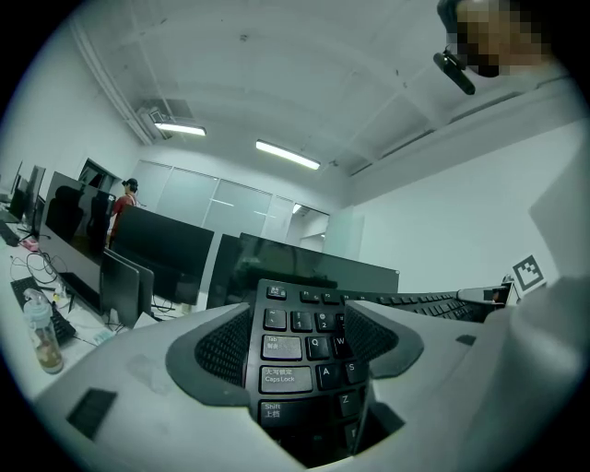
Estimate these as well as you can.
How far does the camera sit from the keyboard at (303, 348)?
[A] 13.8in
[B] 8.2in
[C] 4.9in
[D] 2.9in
[D] 2.9in

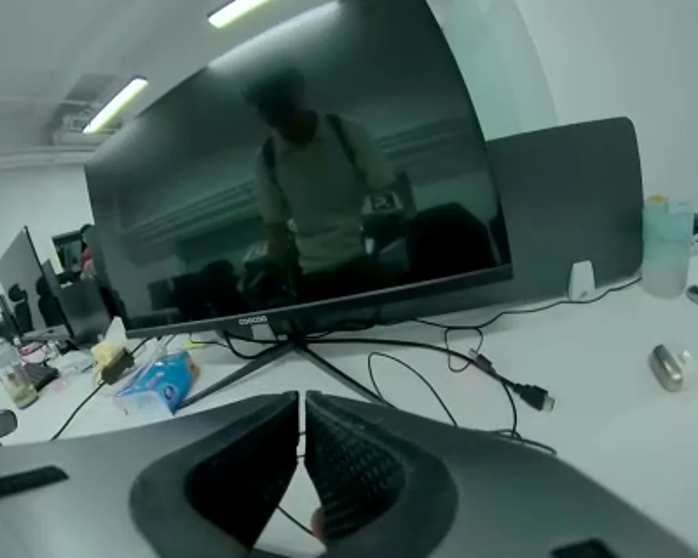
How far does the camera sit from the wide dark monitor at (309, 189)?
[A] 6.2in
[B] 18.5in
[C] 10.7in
[C] 10.7in

